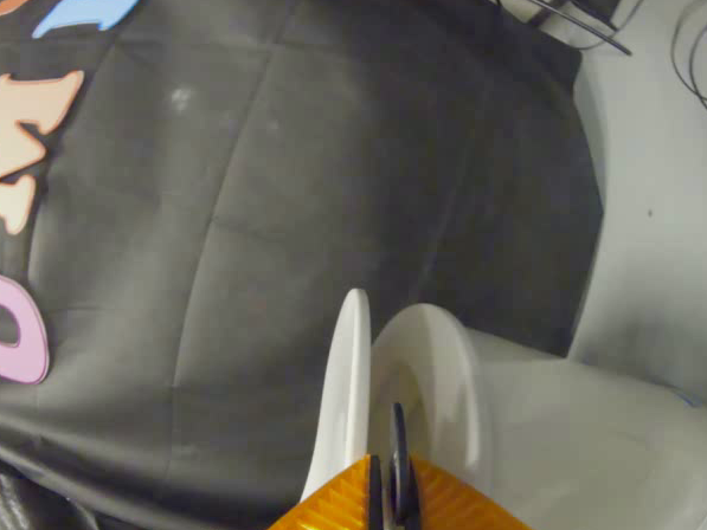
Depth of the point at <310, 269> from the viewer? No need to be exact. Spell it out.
fifty-six centimetres
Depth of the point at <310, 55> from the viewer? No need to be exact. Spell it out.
fifty-two centimetres
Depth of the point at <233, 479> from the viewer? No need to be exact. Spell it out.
sixty-one centimetres
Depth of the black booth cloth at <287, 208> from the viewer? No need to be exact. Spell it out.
fifty-five centimetres
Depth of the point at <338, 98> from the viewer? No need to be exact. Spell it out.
fifty-three centimetres
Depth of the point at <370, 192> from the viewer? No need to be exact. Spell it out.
fifty-five centimetres
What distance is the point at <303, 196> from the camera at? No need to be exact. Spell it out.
fifty-five centimetres
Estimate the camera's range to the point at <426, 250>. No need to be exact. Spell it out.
fifty-six centimetres
